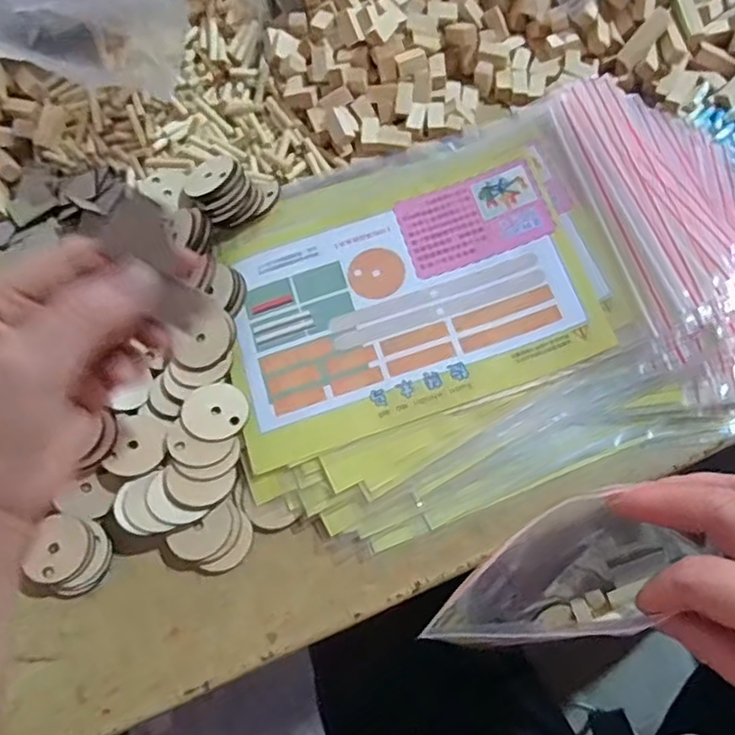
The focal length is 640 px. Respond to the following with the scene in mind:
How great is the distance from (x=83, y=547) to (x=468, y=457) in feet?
0.673

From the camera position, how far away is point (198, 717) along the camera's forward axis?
3.252ft

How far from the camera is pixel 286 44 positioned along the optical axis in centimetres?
44.9

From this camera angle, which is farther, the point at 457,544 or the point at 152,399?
the point at 152,399

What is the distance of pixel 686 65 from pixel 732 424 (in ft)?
0.819

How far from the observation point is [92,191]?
436 mm

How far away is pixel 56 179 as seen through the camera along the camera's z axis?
1.487 feet

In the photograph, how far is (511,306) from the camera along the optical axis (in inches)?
14.00

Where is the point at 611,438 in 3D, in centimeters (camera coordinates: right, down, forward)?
(13.4, 3.9, 33.6)

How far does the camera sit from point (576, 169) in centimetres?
36.5

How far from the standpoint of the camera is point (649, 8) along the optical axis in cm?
41.1

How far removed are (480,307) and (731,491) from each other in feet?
0.554

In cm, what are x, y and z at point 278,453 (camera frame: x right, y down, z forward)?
(-4.6, 4.7, 35.1)

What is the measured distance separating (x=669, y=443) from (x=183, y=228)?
30.8 centimetres

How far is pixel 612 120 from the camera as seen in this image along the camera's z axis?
36.3cm

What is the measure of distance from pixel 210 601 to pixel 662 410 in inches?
10.28

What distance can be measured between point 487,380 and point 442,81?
0.217 meters

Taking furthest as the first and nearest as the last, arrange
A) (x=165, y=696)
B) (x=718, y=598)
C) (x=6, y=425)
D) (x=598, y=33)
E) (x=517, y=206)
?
(x=598, y=33)
(x=517, y=206)
(x=165, y=696)
(x=6, y=425)
(x=718, y=598)

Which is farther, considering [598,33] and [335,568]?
[598,33]

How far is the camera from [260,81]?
0.464 metres

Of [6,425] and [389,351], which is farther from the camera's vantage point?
[389,351]

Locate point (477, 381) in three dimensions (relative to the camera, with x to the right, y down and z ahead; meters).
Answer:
(0.061, 0.008, 0.346)

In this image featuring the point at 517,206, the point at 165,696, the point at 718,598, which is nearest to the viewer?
the point at 718,598
